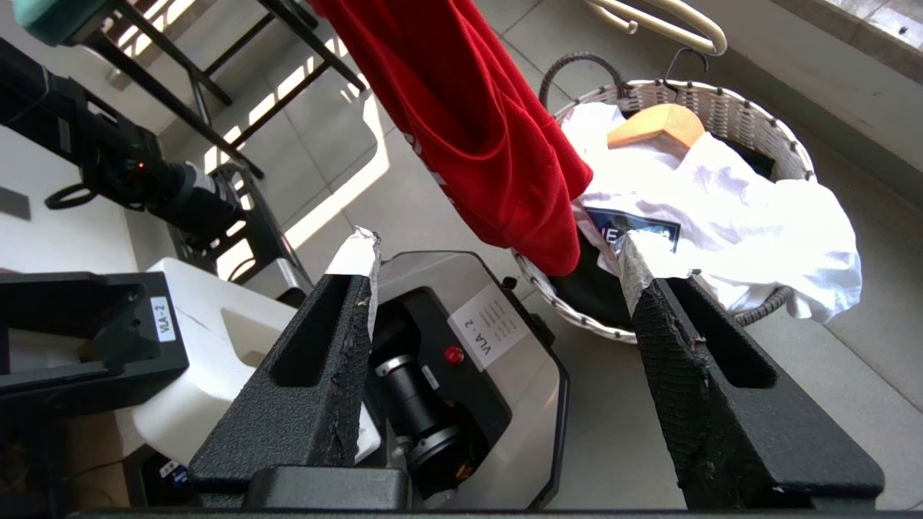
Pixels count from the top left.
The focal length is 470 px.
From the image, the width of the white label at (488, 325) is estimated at 9.7 cm.
